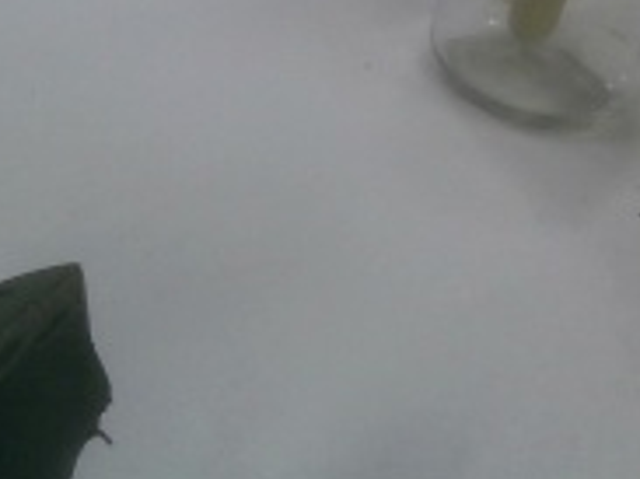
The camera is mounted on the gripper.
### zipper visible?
No.

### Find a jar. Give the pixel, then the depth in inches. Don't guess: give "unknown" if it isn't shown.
column 561, row 22, 9.7 in

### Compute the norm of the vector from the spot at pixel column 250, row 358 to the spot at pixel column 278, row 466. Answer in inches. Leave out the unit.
1.2

